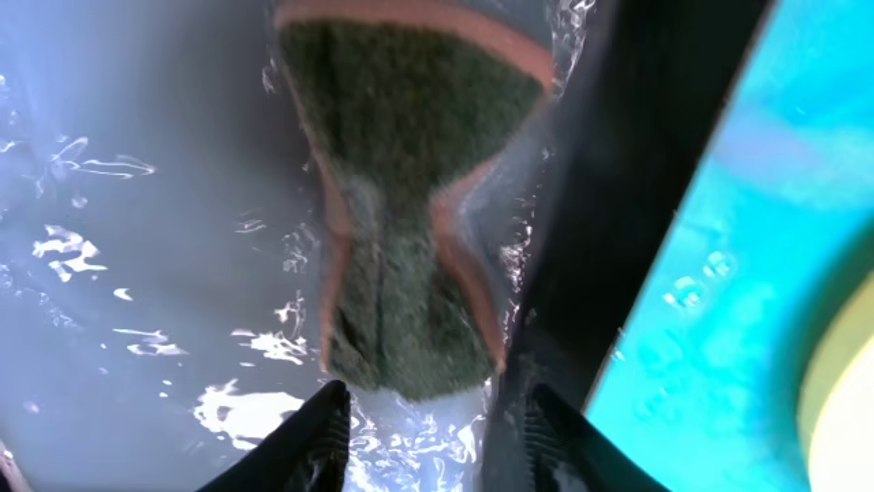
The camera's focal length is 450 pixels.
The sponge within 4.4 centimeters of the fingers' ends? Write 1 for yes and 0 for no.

0

